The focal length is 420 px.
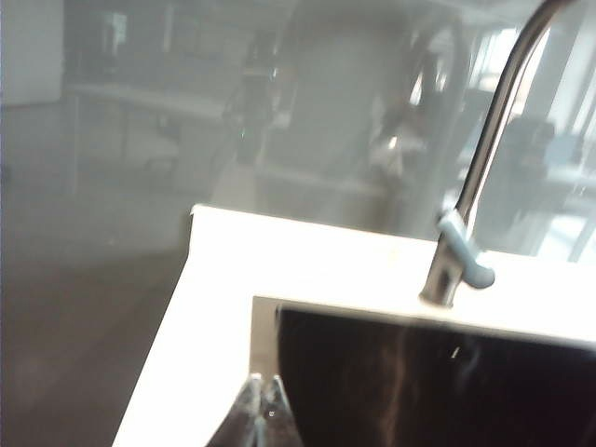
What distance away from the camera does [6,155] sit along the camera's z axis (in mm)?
523

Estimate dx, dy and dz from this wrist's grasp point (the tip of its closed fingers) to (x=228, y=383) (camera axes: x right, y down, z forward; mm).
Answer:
(-52, 88, 241)

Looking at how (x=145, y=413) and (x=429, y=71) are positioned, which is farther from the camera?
(x=429, y=71)

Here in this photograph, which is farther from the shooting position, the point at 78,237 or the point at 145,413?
the point at 78,237

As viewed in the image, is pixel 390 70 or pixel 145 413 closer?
pixel 145 413

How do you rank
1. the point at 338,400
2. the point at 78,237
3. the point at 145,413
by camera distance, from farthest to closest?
the point at 78,237 → the point at 338,400 → the point at 145,413

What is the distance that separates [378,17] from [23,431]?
0.793 metres

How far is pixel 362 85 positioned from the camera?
54.3 centimetres

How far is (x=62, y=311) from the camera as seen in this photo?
1.957ft

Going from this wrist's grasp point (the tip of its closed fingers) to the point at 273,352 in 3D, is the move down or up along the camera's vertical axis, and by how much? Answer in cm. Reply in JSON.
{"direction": "down", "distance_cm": 7.7}

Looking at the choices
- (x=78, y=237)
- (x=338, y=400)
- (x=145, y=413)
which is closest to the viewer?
(x=145, y=413)

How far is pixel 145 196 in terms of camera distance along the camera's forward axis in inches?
22.00

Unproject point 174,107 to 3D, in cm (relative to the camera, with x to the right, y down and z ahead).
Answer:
(-16.3, -14.5, 52.6)

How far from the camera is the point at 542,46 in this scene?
21.72 inches

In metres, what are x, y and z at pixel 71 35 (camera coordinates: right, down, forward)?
(-0.269, -0.216, 0.486)

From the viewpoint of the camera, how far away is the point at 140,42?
496 millimetres

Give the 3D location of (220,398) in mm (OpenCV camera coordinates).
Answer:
(-64, 130, 318)

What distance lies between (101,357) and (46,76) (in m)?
0.391

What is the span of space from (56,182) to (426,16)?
508mm

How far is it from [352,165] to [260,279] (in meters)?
0.200

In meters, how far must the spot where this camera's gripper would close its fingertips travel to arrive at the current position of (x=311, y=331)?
0.389

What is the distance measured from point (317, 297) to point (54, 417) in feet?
1.560

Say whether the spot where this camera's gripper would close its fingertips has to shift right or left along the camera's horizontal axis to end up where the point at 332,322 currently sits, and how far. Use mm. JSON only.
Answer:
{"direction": "right", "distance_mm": 40}

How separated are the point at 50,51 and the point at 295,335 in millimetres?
431

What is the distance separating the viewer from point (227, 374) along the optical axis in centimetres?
34.6

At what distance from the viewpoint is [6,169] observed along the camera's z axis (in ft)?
1.733

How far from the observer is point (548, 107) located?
0.583 meters
